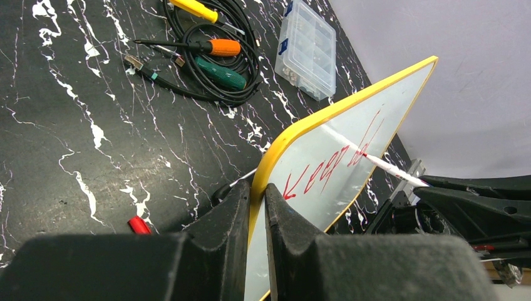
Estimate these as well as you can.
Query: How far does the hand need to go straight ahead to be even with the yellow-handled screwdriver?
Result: 0.368 m
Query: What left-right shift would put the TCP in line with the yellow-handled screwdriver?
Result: left: 0.072 m
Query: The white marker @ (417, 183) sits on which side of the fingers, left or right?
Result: right
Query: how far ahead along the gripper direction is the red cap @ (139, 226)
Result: 0.044 m
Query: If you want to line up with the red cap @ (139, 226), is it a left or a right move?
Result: left
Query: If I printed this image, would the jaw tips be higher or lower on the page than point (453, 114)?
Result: lower
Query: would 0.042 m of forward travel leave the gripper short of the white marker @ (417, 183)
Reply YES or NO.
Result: YES
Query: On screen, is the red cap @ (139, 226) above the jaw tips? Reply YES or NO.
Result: NO
